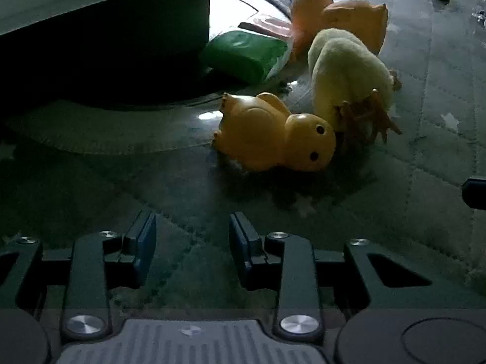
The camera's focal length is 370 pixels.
**To blur out the pale yellow plush chick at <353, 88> for privacy, which half of the image should I blur, left or right?
(A) left (B) right**
(B)

**If the photo is cropped starting at the lower edge, would the yellow rubber duck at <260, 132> be removed before the green packet at <249, 56>?
(A) no (B) yes**
(B)

**Which direction, right or left, should a viewer glance to move from the yellow rubber duck over to the pale yellow plush chick in this picture?
(A) left (B) right**
(B)

